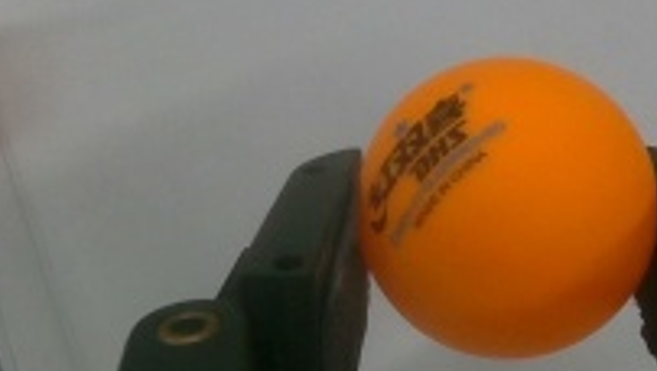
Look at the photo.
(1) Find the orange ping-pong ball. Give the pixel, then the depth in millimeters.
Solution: (509, 213), 74 mm
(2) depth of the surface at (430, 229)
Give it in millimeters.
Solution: 78
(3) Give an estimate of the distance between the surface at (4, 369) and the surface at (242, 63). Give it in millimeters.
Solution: 102
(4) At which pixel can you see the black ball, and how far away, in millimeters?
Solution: not in frame
